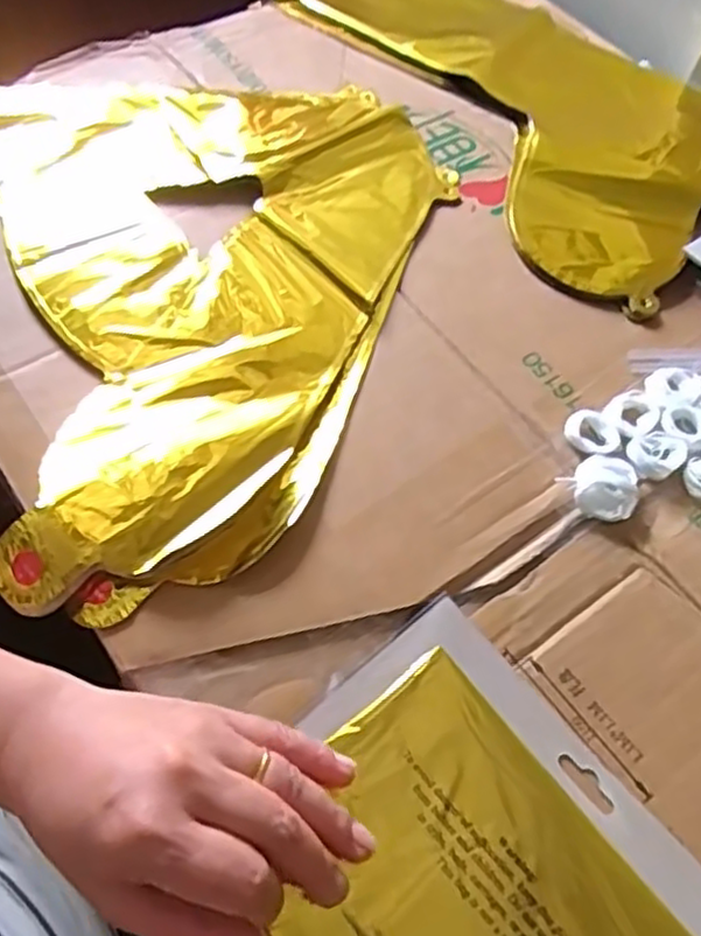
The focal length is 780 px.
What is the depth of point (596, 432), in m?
0.415
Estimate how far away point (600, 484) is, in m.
0.391
